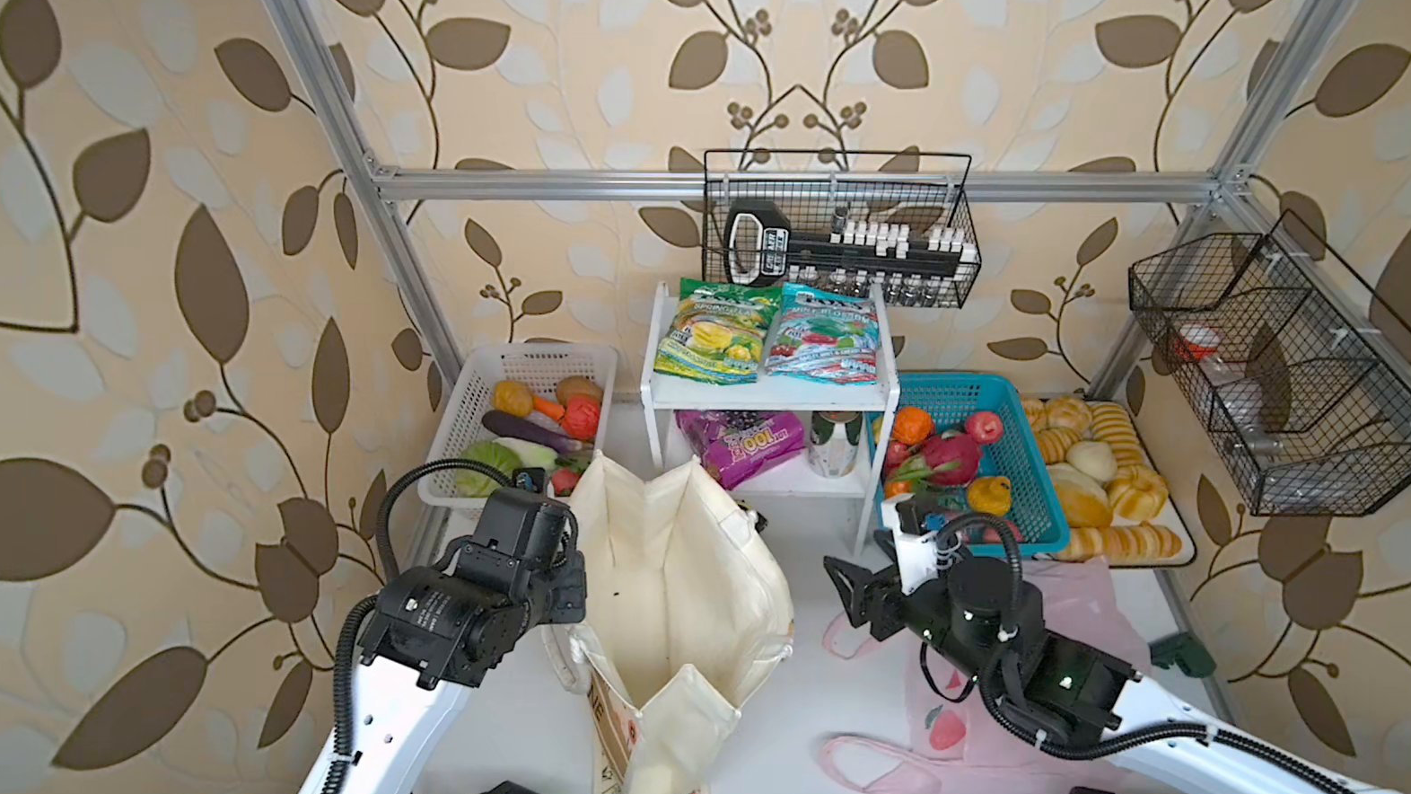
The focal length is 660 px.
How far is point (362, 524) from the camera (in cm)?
94.2
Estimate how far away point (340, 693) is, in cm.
41.2
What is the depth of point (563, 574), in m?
0.621
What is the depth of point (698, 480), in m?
0.764
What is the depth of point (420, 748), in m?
0.428
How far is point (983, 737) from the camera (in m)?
0.801
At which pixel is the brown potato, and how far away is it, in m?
(511, 397), 1.140 m
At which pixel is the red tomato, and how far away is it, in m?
(582, 418), 1.091 m
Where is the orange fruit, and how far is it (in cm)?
(913, 424), 104.8 cm
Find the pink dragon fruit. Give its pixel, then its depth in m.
(953, 460), 1.028 m
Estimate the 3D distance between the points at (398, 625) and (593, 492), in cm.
32.4
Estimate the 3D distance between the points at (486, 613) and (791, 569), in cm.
34.7
